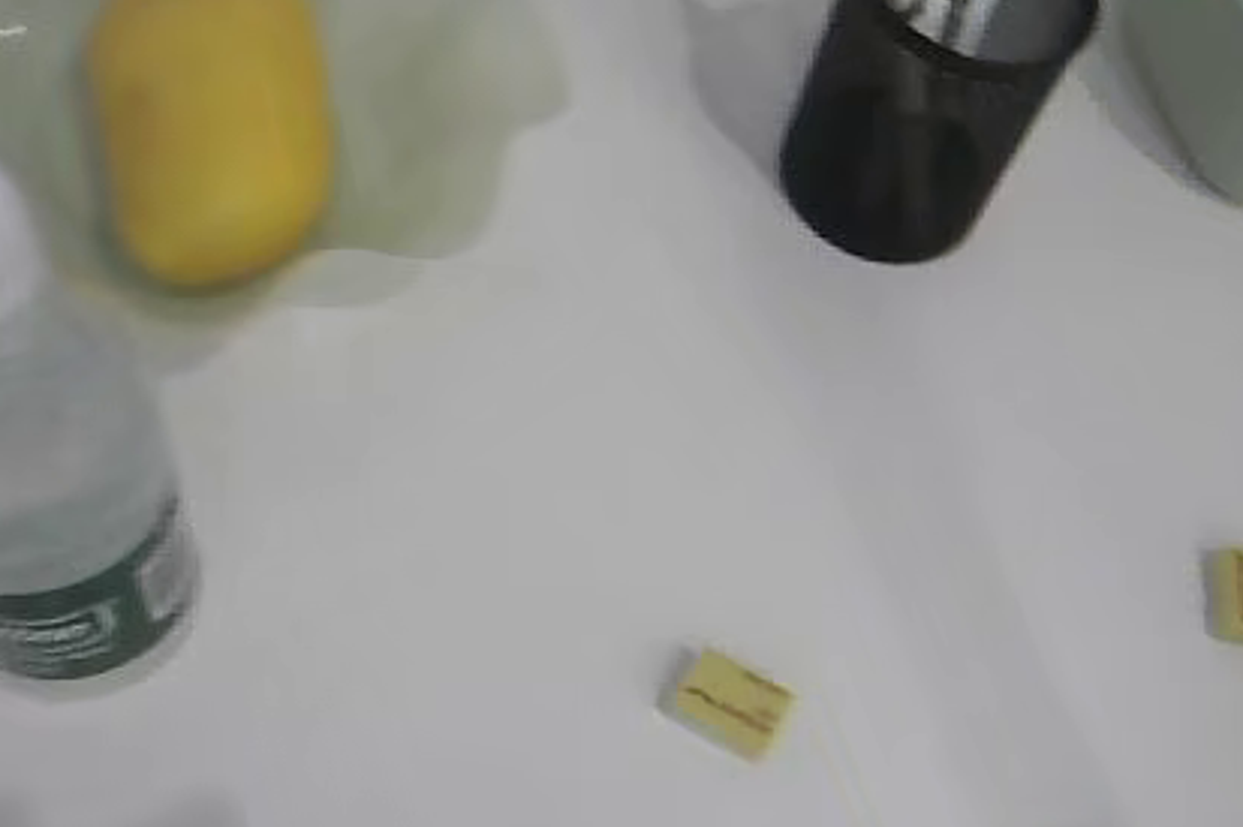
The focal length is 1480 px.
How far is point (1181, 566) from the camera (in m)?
0.506
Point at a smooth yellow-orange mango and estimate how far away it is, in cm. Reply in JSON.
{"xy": [203, 49], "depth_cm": 42.1}
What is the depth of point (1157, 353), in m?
0.543
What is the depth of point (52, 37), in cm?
46.4
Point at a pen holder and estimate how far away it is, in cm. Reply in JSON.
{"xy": [904, 130], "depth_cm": 47.3}
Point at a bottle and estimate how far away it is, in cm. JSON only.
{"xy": [16, 455], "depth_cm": 29.7}
